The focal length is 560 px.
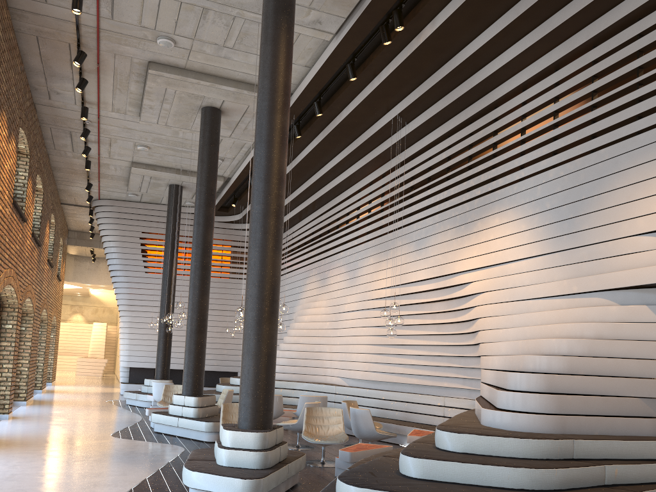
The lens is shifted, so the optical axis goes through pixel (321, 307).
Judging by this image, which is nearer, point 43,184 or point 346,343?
point 346,343

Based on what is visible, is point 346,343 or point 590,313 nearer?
point 590,313

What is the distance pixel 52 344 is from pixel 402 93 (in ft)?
55.9

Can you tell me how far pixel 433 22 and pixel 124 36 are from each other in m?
4.56

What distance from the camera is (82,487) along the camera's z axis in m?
5.98

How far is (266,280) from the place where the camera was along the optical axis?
600 cm

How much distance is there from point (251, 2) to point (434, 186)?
13.7 ft

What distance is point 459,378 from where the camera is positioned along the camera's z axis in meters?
9.68

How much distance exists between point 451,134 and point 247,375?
568 centimetres

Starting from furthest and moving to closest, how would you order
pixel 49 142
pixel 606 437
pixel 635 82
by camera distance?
1. pixel 49 142
2. pixel 635 82
3. pixel 606 437

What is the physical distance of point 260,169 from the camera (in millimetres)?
6118

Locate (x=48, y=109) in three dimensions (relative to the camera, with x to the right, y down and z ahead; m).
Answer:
(-5.44, -3.93, 11.25)

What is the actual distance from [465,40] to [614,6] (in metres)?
1.90

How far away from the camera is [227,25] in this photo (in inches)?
317

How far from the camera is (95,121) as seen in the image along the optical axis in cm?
1171

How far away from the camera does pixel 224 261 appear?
1861 centimetres

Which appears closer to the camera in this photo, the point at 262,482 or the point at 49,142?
the point at 262,482

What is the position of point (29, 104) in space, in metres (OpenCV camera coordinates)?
(-5.40, -3.74, 10.44)

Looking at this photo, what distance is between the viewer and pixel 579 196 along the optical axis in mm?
6469

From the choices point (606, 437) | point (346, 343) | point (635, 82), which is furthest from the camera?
point (346, 343)

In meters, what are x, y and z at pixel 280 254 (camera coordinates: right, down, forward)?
(-0.44, -0.57, 6.15)

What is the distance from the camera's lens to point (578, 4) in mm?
6205

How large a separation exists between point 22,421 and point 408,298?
25.3 ft
